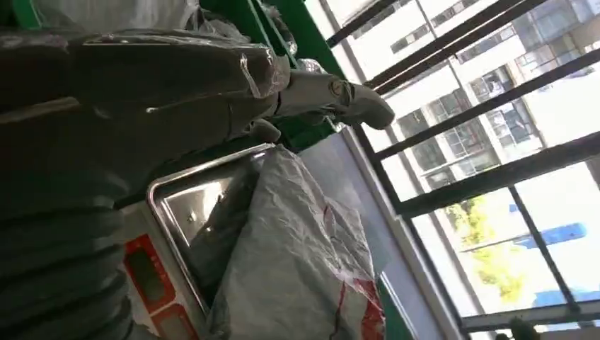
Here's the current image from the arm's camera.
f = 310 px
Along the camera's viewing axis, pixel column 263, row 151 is 47.2 centimeters out.
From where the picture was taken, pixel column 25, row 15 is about 30.2 centimeters away.
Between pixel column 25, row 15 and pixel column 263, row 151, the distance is 30.2 centimeters.
